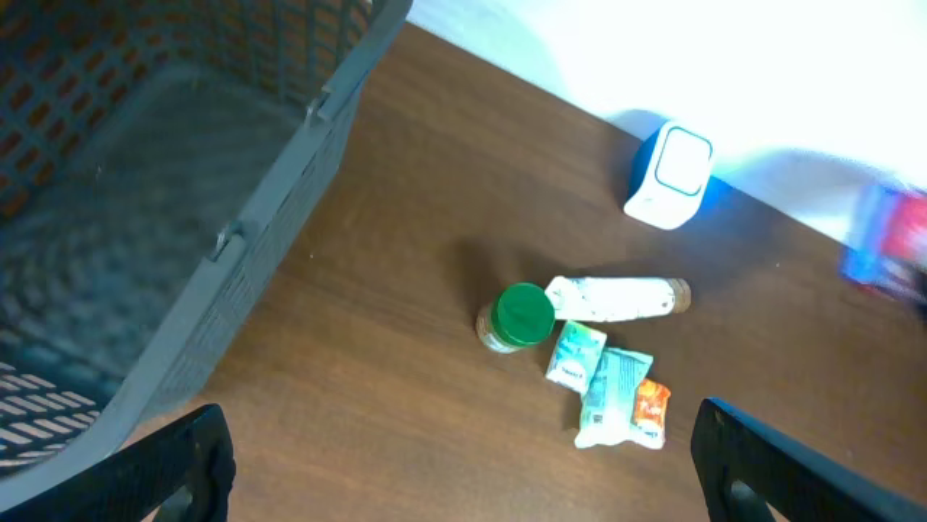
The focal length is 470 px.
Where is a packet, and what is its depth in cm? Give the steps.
Position in the image: (623, 369)
Opposite edges: (599, 444), (626, 351)
Size in the image = sqrt((626 - 599)**2 + (444 - 351)**2) = 97 px
Real size ~ 11.3 cm
Distance from the camera = focal length * real size / size in the image = 470 * 11.3 / 97 = 54.8 cm
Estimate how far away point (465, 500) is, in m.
0.51
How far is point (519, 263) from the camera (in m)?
0.61
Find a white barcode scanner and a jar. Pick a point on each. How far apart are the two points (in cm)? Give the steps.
White barcode scanner: at (674, 157), depth ~ 64.3 cm
Jar: at (516, 318), depth ~ 50.2 cm
Gap across the image ~ 30.9 cm
Depth gap = 64.3 - 50.2 = 14.1 cm
Distance = sqrt(gap across the image**2 + depth gap**2) = sqrt(30.9**2 + 14.1**2) = 34.0 cm
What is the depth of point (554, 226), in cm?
64.7
